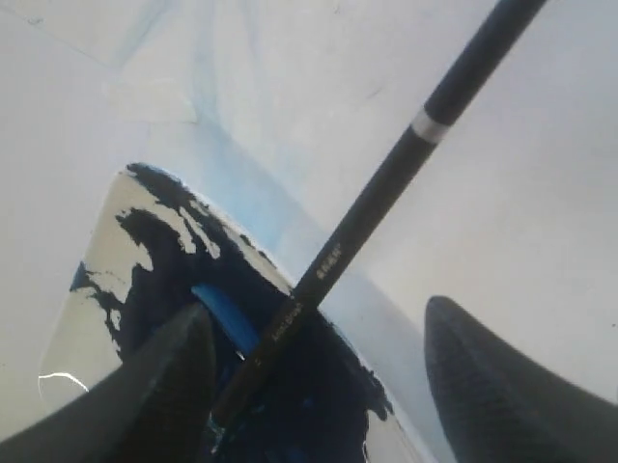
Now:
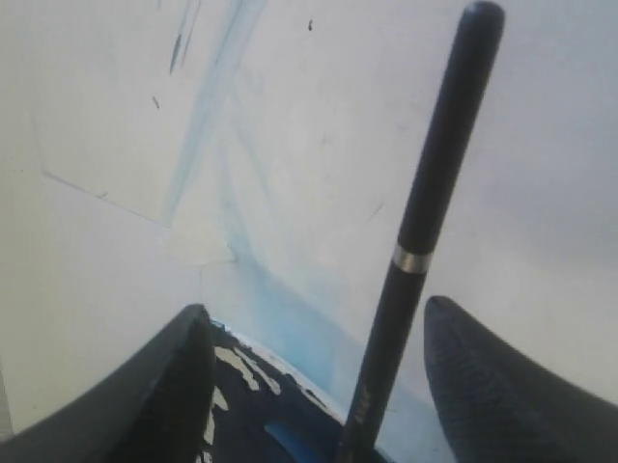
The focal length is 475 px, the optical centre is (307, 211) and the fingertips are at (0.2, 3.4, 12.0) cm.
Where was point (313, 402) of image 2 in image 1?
[255, 268]
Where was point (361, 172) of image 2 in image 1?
[369, 52]
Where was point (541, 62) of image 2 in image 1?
out of view
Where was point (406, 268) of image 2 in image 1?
[421, 135]
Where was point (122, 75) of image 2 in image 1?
out of view
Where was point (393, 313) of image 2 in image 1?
[392, 178]
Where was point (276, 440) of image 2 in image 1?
[203, 302]
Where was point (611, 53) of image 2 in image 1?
out of view
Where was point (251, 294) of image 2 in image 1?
[207, 160]
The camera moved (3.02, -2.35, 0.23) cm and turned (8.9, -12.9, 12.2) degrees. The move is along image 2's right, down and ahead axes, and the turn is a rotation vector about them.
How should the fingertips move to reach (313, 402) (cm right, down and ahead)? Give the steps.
In image 1: (255, 268)
Lens distortion: small
With the camera's turn undone = (255, 268) rotated by (-8.9, 12.9, -12.2) degrees = (384, 344)
Parallax in x = 384 − 313 = 71 px
Pixels from centre = 384 − 307 = 77 px
Depth = (focal length × move right − pixels from centre × move ahead) / parallax = (475 × 3.02 − 77 × 0.23) / 71 = (1434.5 − 17.71) / 71 = 1416.79 / 71 = 20.0 cm
Right of the camera = (x − centre x) × depth / focal length = (313 − 307) × 20.0 / 475 = 0.3 cm
Down from the camera = (y − centre y) × depth / focal length = (402 − 211) × 20.0 / 475 = 8.0 cm
From the fingertips = (right, down, depth) − fingertips = (0.3, 8.0, 20.0) − (0.2, 3.4, 12.0) = (0.1, 4.6, 8.0) cm
If I closed now, would that point be between the fingertips? no
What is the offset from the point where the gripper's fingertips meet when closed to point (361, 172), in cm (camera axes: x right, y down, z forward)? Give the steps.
In image 1: (369, 52)
Lens distortion: small
With the camera's turn undone = (369, 52) rotated by (-8.9, 12.9, -12.2) degrees = (449, 104)
Parallax in x = 449 − 361 = 88 px
Pixels from centre = 449 − 307 = 142 px
Depth = (focal length × move right − pixels from centre × move ahead) / parallax = (475 × 3.02 − 142 × 0.23) / 88 = (1434.5 − 32.66) / 88 = 1401.84 / 88 = 15.9 cm
Right of the camera = (x − centre x) × depth / focal length = (361 − 307) × 15.9 / 475 = 1.8 cm
Down from the camera = (y − centre y) × depth / focal length = (172 − 211) × 15.9 / 475 = -1.3 cm
From the fingertips = (right, down, depth) − fingertips = (1.8, -1.3, 15.9) − (0.2, 3.4, 12.0) = (1.6, -4.7, 3.9) cm
If I closed now, would that point be between the fingertips? no
